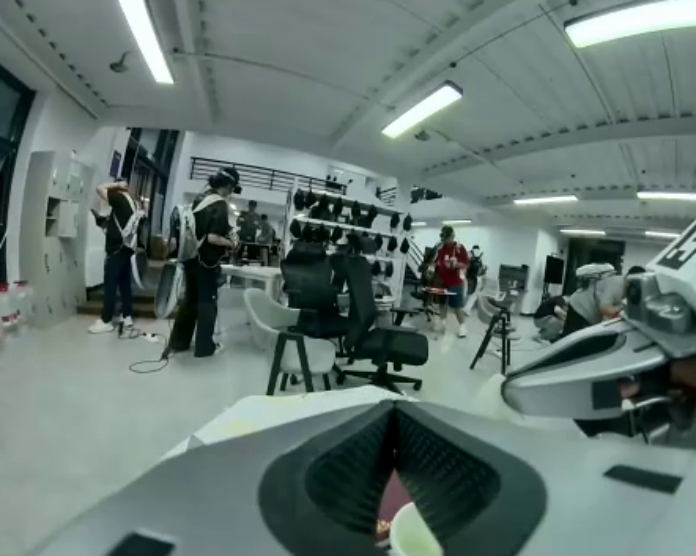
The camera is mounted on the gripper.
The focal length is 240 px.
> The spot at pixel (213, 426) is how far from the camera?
36.1 centimeters
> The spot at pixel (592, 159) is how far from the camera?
200.5 centimeters
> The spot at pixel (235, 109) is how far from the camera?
285.9 centimeters
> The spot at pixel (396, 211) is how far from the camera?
366.3 centimeters
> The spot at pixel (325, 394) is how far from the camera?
51.0 centimeters
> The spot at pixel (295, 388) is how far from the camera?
168.4 centimeters
